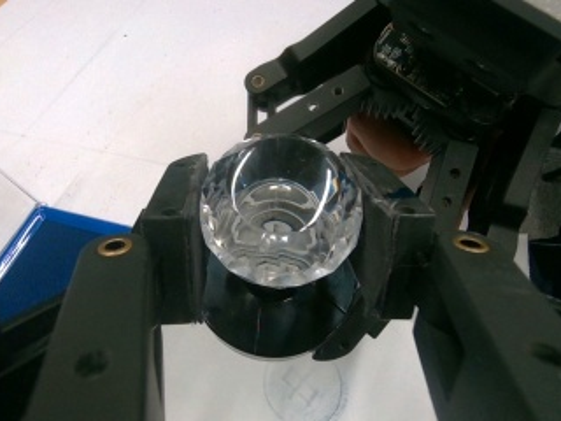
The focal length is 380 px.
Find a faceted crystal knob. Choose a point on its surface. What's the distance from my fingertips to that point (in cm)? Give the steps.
Where the fingertips would meet: at (269, 194), depth ~ 10.8 cm
Faceted crystal knob: at (281, 206), depth ~ 8.5 cm
Forward = object depth - fingertip depth = 8.5 - 10.8 = -2.3 cm
Right of the fingertips ~ 0.2 cm
Down from the fingertips ~ 0.4 cm
Total distance = sqrt(forward**2 + right**2 + down**2) = sqrt((-2.3)**2 + 0.2**2 + 0.4**2) = 2.3 cm
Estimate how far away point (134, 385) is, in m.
0.047
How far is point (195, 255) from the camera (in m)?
0.083
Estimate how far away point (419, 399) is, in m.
0.187
